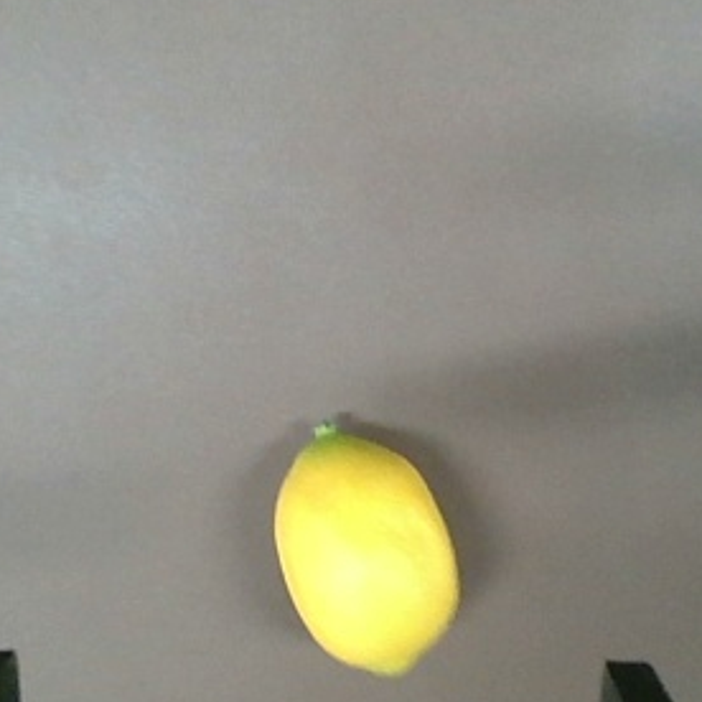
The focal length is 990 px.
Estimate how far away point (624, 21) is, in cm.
37.2
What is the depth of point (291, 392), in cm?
39.3
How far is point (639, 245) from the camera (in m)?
0.384
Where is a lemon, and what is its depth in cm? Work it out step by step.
Location: (362, 543)
Edge pixels: (310, 443), (416, 657)
Apparent span = √((416 - 310)² + (657 - 443)²) = 239 px
Physical span ≈ 8.7 cm
Distance from the camera = focal length × physical span / apparent span = 990 × 8.7 / 239 = 36.0 cm
